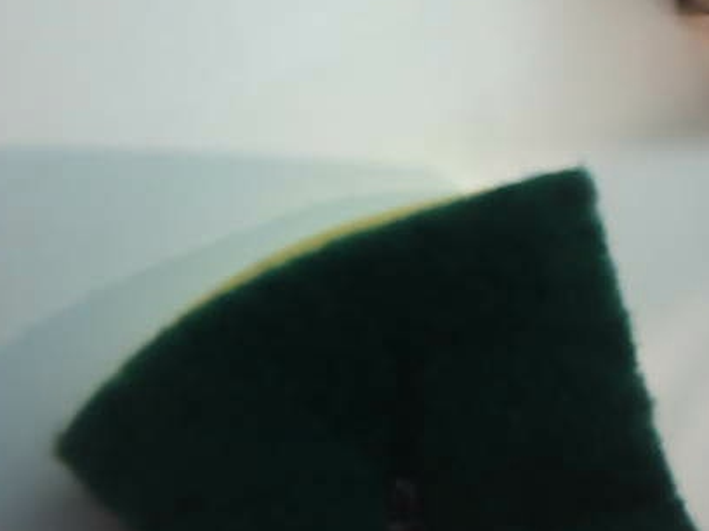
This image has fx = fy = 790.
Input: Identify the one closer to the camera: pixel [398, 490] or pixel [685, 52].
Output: Pixel [398, 490]
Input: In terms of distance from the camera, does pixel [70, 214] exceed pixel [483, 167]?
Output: No
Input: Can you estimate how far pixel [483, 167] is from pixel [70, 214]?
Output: Roughly 2.4 inches
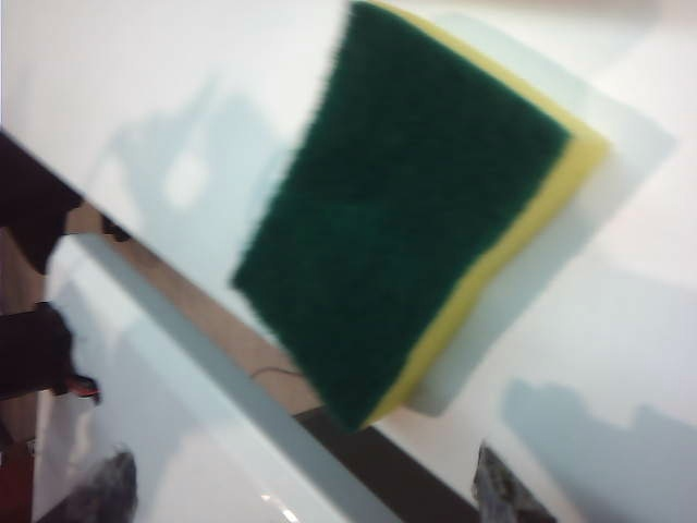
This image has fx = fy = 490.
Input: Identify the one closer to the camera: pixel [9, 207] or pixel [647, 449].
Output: Pixel [647, 449]
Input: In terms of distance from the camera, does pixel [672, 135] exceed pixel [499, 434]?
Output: No
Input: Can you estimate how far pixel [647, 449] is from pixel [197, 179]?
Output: Roughly 8.3 inches
